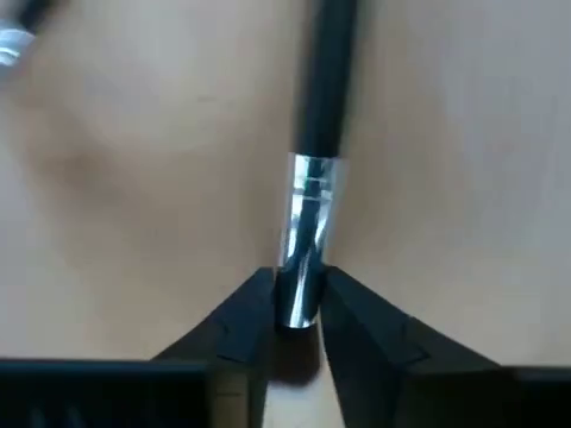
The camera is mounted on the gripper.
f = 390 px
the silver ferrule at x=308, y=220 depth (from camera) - 99 millimetres
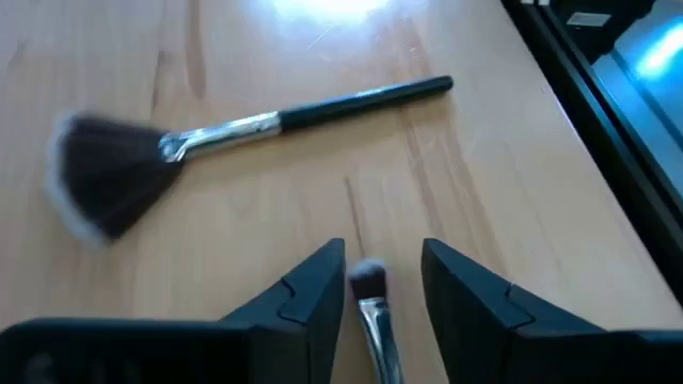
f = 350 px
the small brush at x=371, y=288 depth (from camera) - 103 millimetres
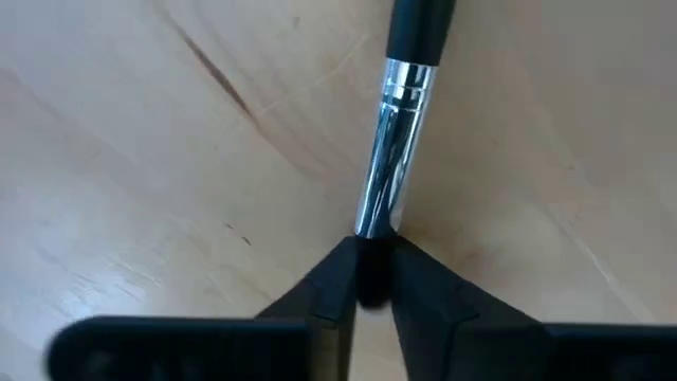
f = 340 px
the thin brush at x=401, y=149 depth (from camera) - 83 millimetres
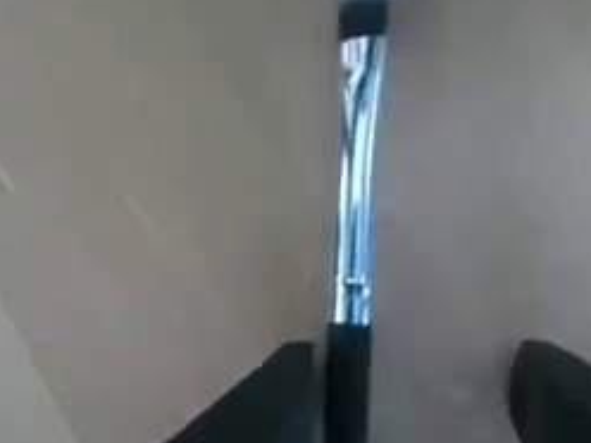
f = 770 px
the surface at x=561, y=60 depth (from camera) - 106 millimetres
